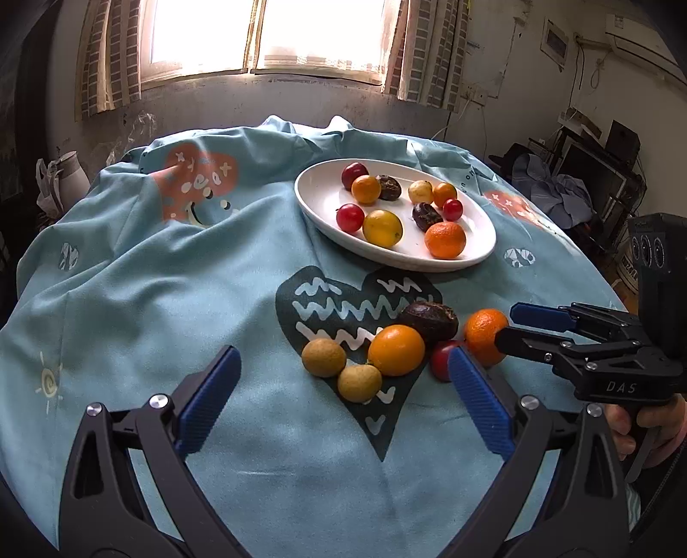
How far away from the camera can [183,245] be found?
0.693 feet

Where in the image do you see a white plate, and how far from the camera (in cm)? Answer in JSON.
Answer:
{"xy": [317, 201], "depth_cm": 31.5}

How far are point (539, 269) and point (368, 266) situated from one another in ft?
0.816

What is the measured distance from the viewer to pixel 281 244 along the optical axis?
250 mm

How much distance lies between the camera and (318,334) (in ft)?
0.617

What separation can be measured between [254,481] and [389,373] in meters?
0.112

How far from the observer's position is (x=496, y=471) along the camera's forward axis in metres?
0.121

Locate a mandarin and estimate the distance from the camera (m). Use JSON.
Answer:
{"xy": [484, 330], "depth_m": 0.174}

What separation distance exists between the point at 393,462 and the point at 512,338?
10.7 centimetres

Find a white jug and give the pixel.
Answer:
(60,180)

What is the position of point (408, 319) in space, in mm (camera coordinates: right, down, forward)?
(47, 34, 187)

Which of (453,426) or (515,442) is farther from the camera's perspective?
(453,426)

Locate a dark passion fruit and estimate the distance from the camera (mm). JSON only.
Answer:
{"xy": [429, 318], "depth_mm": 179}

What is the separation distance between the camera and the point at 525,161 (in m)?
0.935

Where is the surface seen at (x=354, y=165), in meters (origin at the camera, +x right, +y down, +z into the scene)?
(0.014, -0.149, 0.347)

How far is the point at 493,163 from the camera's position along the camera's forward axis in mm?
1182

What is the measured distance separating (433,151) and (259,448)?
530 mm

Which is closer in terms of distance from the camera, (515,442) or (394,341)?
(515,442)

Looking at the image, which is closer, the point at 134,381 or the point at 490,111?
the point at 134,381

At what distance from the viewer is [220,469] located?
10.9 cm

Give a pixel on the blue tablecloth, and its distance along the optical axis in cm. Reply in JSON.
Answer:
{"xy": [172, 279], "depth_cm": 19.3}

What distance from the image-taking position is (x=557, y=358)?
10.8 cm
